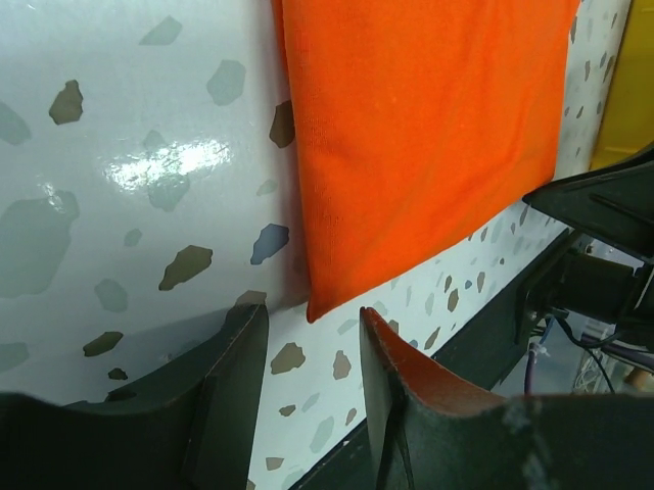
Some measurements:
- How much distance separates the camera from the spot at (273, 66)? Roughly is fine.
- 125 millimetres
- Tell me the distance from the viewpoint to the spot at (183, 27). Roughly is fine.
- 103 millimetres
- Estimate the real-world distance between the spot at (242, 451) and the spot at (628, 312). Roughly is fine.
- 389 millimetres
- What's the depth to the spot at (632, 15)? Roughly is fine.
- 364 millimetres
